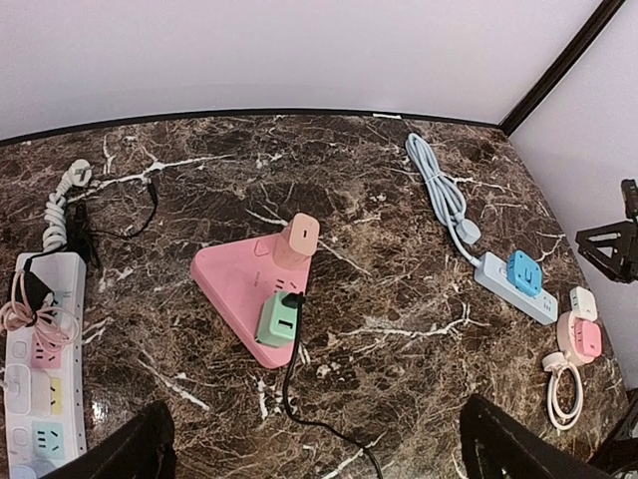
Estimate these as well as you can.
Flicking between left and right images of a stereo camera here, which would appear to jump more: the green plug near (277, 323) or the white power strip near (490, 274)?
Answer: the green plug
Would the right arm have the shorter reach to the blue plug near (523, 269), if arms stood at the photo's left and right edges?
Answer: yes
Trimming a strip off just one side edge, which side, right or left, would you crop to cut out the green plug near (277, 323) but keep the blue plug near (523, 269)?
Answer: left
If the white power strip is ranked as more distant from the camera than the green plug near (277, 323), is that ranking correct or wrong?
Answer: correct
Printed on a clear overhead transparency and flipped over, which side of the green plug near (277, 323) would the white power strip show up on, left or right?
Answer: left
